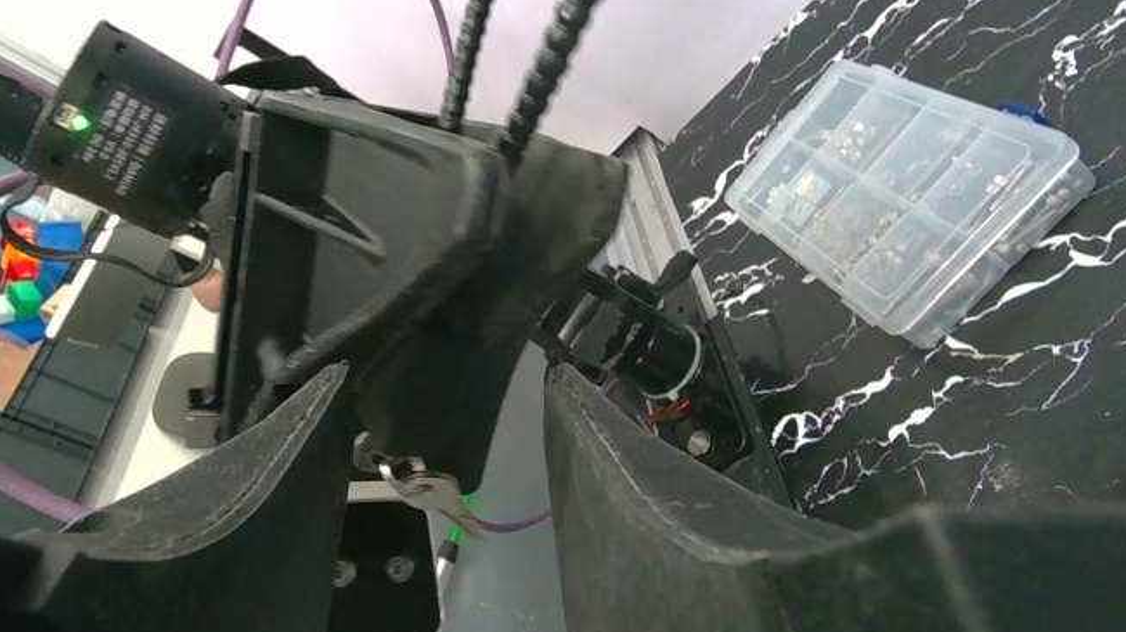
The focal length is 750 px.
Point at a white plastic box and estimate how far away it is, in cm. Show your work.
Position in the image: (906, 184)
Endpoints: (829, 287), (977, 105)
Span in the image = √((977 - 829)² + (287 - 105)²) = 235 px
Real span ≈ 13.3 cm
Depth = focal length · real span / span in the image = 750 · 13.3 / 235 = 42.4 cm
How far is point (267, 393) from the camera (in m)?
0.179
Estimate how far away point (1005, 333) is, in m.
0.409
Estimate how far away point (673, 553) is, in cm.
6.3
